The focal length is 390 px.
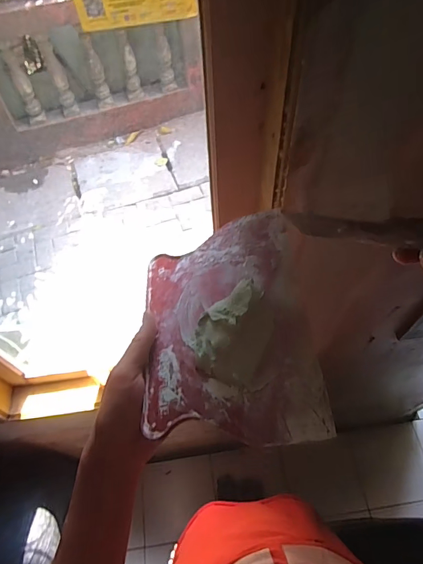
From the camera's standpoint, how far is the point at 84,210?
2.443 meters

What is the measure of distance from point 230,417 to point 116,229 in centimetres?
221.7

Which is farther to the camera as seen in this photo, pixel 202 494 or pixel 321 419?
pixel 202 494

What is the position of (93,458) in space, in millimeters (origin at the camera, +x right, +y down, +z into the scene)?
(-93, 140, 306)

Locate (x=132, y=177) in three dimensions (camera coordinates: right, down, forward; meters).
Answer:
(-0.536, -0.710, 2.632)

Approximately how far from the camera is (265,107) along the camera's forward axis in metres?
0.411

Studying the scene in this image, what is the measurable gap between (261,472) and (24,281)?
1.596 m

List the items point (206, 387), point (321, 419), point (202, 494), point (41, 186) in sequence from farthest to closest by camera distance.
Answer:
point (41, 186) → point (202, 494) → point (206, 387) → point (321, 419)

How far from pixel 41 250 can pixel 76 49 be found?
1221 mm

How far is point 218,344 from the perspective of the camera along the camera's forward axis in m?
0.296

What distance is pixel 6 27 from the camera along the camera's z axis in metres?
2.115

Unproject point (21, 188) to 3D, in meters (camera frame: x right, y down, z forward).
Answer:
(-1.261, -0.620, 2.578)

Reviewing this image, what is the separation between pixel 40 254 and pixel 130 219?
56.5cm

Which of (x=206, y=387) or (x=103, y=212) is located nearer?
(x=206, y=387)

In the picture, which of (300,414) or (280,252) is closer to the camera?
(300,414)

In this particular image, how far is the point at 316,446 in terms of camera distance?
66.91 inches

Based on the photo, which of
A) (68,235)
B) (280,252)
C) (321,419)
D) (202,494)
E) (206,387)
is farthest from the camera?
(68,235)

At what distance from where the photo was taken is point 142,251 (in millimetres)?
2292

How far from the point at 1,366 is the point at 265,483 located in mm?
1223

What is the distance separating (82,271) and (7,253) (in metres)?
0.462

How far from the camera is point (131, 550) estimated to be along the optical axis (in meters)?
1.523

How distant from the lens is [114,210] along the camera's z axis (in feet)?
8.040

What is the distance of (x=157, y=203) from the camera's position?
245.3cm
